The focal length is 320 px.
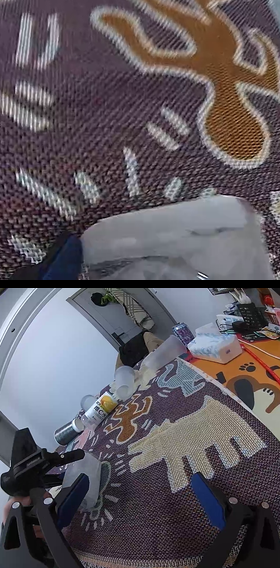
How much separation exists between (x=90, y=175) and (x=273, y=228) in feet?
0.379

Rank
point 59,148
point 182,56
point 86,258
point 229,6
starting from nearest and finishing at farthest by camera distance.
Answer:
point 86,258 → point 59,148 → point 182,56 → point 229,6

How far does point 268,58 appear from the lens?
10.10 inches

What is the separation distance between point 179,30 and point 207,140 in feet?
0.288

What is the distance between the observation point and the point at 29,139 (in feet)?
0.489

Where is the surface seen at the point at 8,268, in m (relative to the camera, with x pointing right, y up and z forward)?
(-0.057, -0.053, 0.120)

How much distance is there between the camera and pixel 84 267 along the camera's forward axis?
13.3cm

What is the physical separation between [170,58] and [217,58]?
4.2 centimetres

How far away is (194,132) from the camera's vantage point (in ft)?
0.619

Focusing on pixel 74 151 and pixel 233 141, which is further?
pixel 233 141

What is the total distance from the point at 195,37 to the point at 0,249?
18.9cm

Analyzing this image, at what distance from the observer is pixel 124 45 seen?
0.647 ft

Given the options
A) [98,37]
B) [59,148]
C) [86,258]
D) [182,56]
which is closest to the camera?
[86,258]

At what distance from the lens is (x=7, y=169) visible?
13.8cm

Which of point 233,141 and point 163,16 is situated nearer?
point 233,141

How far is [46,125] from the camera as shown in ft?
0.509

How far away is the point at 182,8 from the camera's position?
23.8cm

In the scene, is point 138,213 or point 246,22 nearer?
point 138,213

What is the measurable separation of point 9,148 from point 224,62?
16.3cm

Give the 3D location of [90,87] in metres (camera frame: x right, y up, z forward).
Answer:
(-0.028, 0.029, 0.173)

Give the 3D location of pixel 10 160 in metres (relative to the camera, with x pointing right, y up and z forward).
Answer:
(-0.060, -0.009, 0.141)

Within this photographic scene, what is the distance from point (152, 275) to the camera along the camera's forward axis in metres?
0.123

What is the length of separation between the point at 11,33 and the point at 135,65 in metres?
0.078
